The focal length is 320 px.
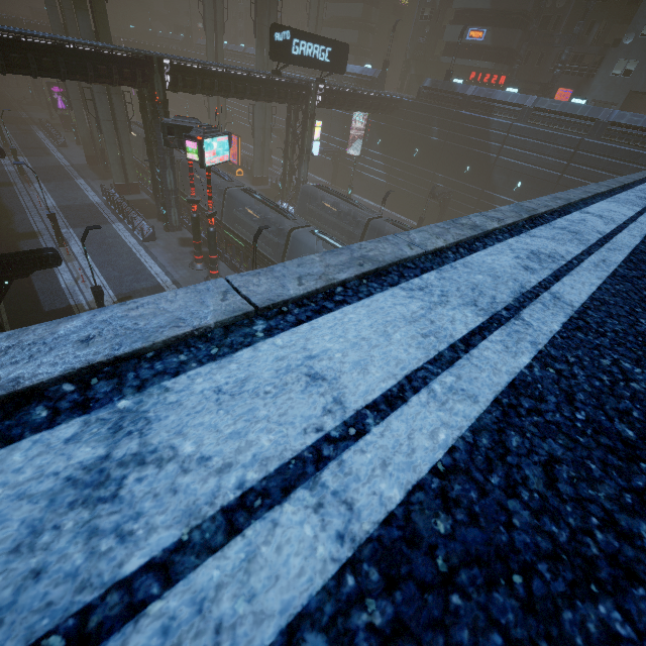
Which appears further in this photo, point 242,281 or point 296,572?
point 242,281

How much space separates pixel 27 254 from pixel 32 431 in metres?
17.6

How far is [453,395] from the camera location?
1125 millimetres

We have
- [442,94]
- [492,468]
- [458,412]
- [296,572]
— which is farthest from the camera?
[442,94]

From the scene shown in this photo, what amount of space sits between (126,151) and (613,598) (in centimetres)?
3959

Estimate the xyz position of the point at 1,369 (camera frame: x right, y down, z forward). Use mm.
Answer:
(-895, 131, 899)

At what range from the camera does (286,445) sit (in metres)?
0.88

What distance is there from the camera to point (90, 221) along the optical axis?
27.2 metres

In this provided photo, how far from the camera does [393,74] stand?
5884 cm

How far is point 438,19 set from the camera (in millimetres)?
41938

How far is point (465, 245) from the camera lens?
2.36 meters

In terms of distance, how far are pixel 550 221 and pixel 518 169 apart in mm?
34431

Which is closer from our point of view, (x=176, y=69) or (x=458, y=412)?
(x=458, y=412)

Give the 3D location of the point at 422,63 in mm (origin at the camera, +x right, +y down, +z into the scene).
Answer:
(14005, -36613, 45500)

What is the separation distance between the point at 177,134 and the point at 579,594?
2310 centimetres

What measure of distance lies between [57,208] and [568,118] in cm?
4450

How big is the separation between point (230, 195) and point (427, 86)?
25771mm

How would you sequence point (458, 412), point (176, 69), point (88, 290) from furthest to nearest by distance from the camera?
1. point (176, 69)
2. point (88, 290)
3. point (458, 412)

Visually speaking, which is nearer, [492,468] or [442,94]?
[492,468]

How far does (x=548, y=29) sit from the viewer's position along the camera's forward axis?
3506 centimetres

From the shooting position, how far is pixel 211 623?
1.92ft

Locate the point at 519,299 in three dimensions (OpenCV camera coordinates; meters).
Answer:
(1.08, -0.13, 1.77)

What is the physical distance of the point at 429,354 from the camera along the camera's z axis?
1277 mm
